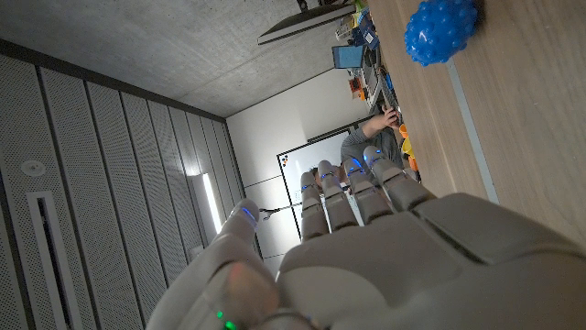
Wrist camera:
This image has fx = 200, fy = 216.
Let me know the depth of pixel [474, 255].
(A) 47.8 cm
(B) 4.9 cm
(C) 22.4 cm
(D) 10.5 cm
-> B
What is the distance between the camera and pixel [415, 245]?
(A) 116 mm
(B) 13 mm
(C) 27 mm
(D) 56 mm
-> D
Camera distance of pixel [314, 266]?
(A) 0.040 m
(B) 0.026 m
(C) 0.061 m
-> C
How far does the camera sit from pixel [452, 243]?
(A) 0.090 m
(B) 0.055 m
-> B
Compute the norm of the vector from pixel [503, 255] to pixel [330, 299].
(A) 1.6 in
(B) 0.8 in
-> A
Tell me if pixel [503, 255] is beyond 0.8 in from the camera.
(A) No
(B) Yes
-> B
